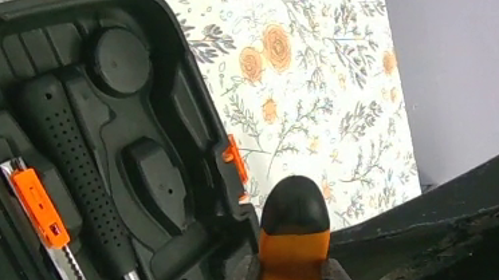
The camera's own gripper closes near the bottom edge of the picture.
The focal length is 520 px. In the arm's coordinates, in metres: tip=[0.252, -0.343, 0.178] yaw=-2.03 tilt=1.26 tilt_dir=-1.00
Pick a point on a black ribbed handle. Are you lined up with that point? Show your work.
Black ribbed handle: pixel (48, 121)
Where the gripper would land if lowered straight down: (25, 260)
Offset right in the picture ≈ 0.013 m
Offset up in the picture ≈ 0.063 m
Picture right, in the arm's axes = (cos(yaw), sin(yaw)) = (cos(-2.03), sin(-2.03)) = (-0.443, -0.896)
Picture up, in the arm's axes = (-sin(yaw), cos(yaw)) = (0.896, -0.443)
Move = offset right × picture right + offset up × picture up = 0.013 × (-0.443, -0.896) + 0.063 × (0.896, -0.443) = (0.051, -0.040) m
New position = tip + move = (0.252, -0.343) + (0.051, -0.040) = (0.303, -0.383) m
Distance to move = √(0.051² + (-0.040)²) = 0.065 m
Lined up (within 0.02 m)? 0.065 ≥ 0.02, so no
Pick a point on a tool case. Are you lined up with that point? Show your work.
Tool case: pixel (107, 44)
Where the gripper would land if lowered straight down: (25, 260)
Offset right in the picture ≈ 0.045 m
Offset up in the picture ≈ 0.112 m
Picture right, in the arm's axes = (cos(yaw), sin(yaw)) = (cos(-2.03), sin(-2.03)) = (-0.443, -0.896)
Picture up, in the arm's axes = (-sin(yaw), cos(yaw)) = (0.896, -0.443)
Move = offset right × picture right + offset up × picture up = 0.045 × (-0.443, -0.896) + 0.112 × (0.896, -0.443) = (0.080, -0.090) m
New position = tip + move = (0.252, -0.343) + (0.080, -0.090) = (0.332, -0.433) m
Distance to move = √(0.080² + (-0.090)²) = 0.120 m
Lined up (within 0.02 m)? 0.120 ≥ 0.02, so no
